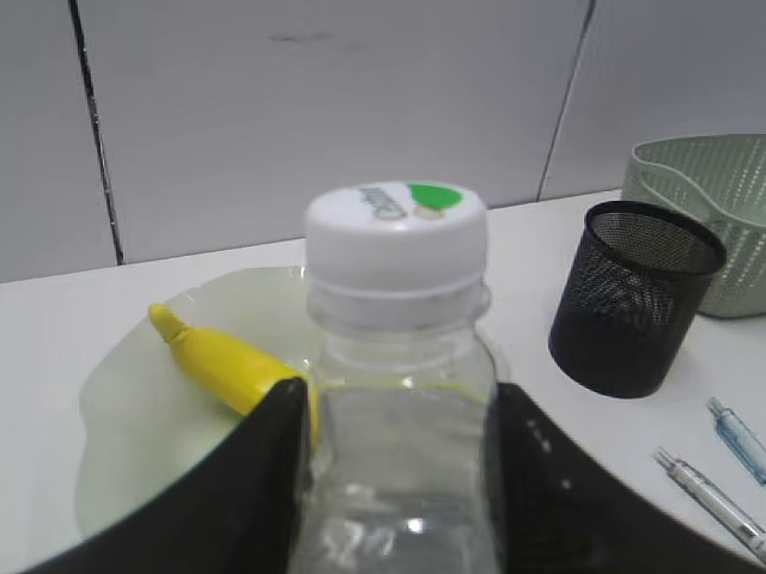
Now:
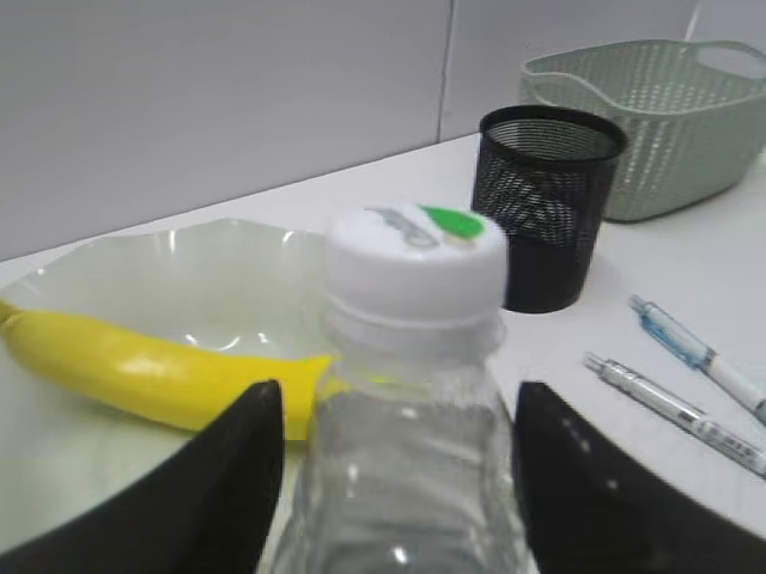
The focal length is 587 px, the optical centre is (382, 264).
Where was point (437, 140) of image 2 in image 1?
[537, 199]
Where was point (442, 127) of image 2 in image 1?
[543, 189]
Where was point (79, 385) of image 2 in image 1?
[221, 394]
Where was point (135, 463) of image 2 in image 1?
hidden
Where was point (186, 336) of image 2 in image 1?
[303, 360]
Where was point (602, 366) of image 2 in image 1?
[672, 464]
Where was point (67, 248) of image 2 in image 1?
[207, 257]
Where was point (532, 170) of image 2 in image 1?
[635, 271]
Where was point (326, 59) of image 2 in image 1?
[453, 120]
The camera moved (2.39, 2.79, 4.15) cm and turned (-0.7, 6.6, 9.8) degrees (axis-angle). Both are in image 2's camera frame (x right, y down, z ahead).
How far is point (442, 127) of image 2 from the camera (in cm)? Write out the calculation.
In image 1: (543, 189)
Lens distortion: small
With the camera's turn undone = (543, 189) rotated by (0.7, -6.6, -9.8) degrees = (458, 163)
Disparity in y = 163 − 127 = 36 px
Pixels from centre = 163 − 264 = -101 px
Depth = (focal length × move down − pixels from centre × move ahead) ÷ disparity = (587 × 2.79 − (-101) × 4.15) ÷ 36 = (1637.73 − (-419.15)) ÷ 36 = 2056.88 ÷ 36 = 57.1 cm
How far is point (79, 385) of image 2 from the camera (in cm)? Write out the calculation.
In image 1: (221, 394)
Lens distortion: small
With the camera's turn undone = (221, 394) rotated by (0.7, -6.6, -9.8) degrees = (172, 423)
Disparity in x = 172 − 79 = 93 px
Pixels from centre = 172 − 382 = -210 px
Depth = (focal length × move right − pixels from centre × move ahead) ÷ disparity = (587 × 2.39 − (-210) × 4.15) ÷ 93 = (1402.93 − (-871.5)) ÷ 93 = 2274.43 ÷ 93 = 24.5 cm
